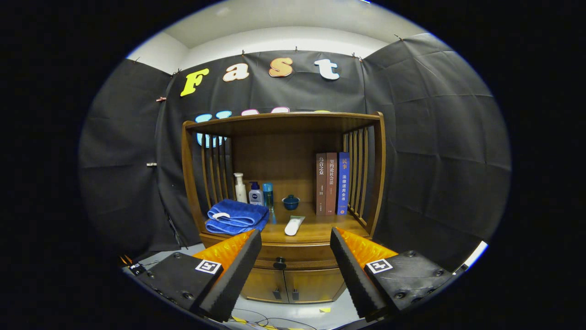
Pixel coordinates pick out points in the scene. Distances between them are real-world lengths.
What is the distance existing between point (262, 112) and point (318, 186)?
0.781 m

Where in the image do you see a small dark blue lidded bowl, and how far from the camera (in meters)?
[290,201], 0.596 meters

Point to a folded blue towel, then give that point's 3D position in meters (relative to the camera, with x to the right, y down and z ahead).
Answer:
(236, 216), at (-0.187, 0.160, 0.420)

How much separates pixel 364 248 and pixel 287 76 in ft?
4.194

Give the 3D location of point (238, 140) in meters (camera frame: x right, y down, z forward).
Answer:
(-0.281, -0.169, 0.672)

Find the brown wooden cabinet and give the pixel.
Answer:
[284, 184]

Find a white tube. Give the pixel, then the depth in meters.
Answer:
[293, 225], 0.432 meters

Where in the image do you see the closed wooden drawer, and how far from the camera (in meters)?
[297, 254], 0.363 meters

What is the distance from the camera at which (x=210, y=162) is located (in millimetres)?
488

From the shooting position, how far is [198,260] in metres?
0.061

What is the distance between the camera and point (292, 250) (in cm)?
36.1

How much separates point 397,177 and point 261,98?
3.743 ft

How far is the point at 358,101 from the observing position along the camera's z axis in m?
1.003

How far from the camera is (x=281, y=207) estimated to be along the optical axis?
0.642m

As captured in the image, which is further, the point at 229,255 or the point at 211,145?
the point at 211,145

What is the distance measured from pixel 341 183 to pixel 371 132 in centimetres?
59.8

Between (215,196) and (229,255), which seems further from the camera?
(215,196)

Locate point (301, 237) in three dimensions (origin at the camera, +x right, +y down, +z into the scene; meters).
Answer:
(0.014, 0.223, 0.400)

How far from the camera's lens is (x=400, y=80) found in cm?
65.9

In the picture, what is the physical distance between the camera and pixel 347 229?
1.403ft

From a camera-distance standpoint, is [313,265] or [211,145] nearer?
[313,265]

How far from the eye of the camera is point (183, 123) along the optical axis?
12.83 inches

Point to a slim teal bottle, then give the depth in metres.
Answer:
[268, 196], 0.574 metres
